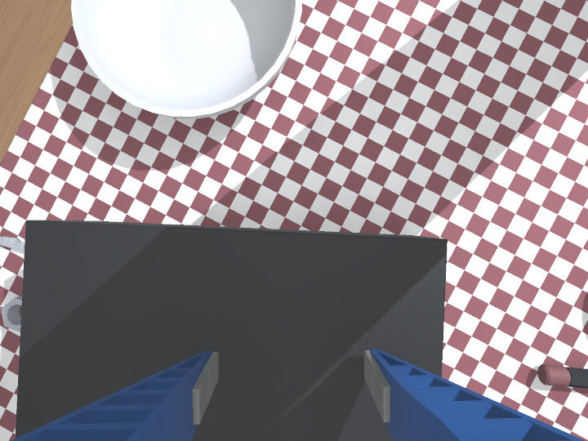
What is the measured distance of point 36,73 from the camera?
3.705 feet

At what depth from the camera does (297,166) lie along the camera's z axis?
0.202m

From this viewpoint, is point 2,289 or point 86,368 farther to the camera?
point 2,289

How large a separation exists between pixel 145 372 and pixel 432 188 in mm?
162

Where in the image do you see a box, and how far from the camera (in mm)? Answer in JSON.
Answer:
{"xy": [234, 306], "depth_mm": 151}

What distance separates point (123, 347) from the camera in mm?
152

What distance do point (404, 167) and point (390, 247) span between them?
2.65 inches

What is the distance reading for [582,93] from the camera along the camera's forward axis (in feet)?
0.646

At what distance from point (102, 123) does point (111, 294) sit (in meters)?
0.104

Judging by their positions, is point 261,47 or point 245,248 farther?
point 261,47

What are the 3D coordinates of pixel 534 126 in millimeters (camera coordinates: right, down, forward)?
(127, -49, 198)

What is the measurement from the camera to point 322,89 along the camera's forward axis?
0.662 feet

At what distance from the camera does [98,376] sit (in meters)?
0.153

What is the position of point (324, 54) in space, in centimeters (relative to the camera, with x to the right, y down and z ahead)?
(1.6, -8.9, 20.2)

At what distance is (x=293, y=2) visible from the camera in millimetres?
176

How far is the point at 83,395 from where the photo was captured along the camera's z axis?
0.153 m

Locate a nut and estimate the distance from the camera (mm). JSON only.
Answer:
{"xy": [12, 314], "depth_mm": 202}

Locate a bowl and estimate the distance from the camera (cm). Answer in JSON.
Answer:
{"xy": [186, 50], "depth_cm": 20.0}

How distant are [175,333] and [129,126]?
0.119 metres
